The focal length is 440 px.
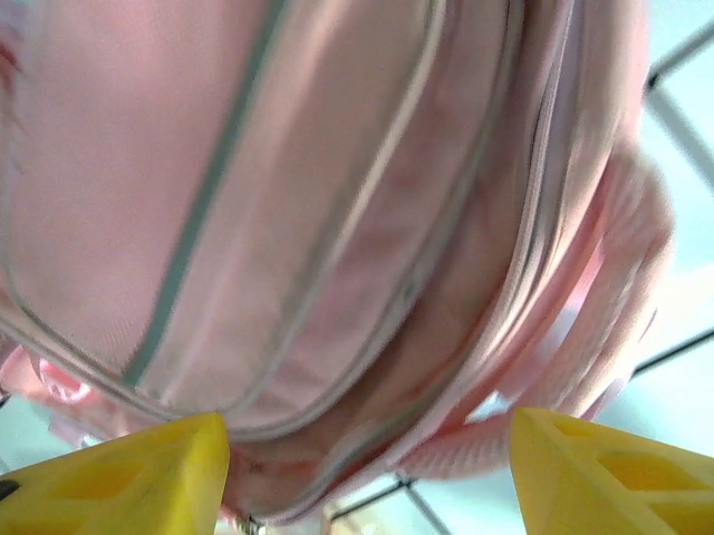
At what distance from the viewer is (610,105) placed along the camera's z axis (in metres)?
0.118

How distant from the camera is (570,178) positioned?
4.84 inches

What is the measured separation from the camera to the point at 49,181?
0.578 feet

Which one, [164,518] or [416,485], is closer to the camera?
[164,518]

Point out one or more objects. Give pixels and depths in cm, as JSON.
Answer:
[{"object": "backpack", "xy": [335, 201], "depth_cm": 14.7}]

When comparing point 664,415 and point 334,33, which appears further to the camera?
point 664,415

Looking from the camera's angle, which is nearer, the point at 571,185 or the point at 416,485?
the point at 571,185

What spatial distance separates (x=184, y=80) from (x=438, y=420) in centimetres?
14.8

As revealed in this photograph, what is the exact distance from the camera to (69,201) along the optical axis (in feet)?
0.579

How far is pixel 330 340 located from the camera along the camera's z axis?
17.2 cm

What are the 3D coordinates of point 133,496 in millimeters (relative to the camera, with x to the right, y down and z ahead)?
(-31, 31, 61)

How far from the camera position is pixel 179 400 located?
19.0 cm

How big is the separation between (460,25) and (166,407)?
18.6 cm

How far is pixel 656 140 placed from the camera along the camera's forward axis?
0.547 ft

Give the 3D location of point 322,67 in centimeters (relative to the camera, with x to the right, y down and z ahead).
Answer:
(-1.0, -6.4, 13.7)

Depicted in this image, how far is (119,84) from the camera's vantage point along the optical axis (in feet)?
0.524

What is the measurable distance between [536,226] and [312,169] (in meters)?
0.072

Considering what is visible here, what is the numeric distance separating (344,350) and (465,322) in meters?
0.048
